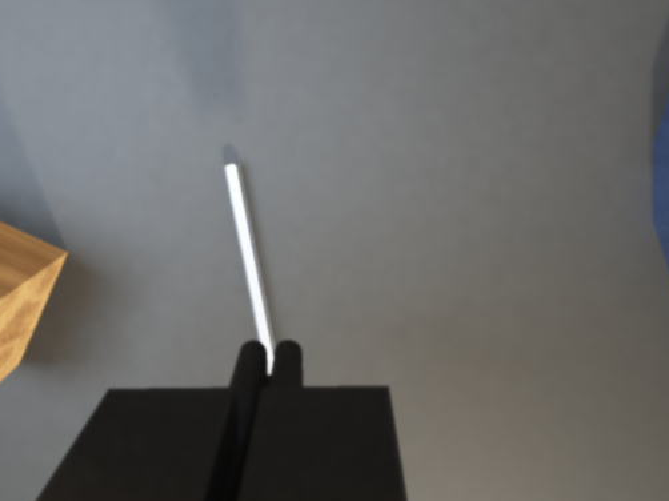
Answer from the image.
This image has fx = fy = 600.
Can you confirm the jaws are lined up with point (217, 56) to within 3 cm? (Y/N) N
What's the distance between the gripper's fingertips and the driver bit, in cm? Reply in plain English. The fingertips are 3.8 cm from the driver bit.
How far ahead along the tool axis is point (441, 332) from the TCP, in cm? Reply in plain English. I'd say 3.8 cm.
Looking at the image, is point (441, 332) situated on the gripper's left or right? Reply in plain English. Easy: right.
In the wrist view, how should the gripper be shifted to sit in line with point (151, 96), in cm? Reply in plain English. Move the gripper 2.8 cm to the left and 4.4 cm up.
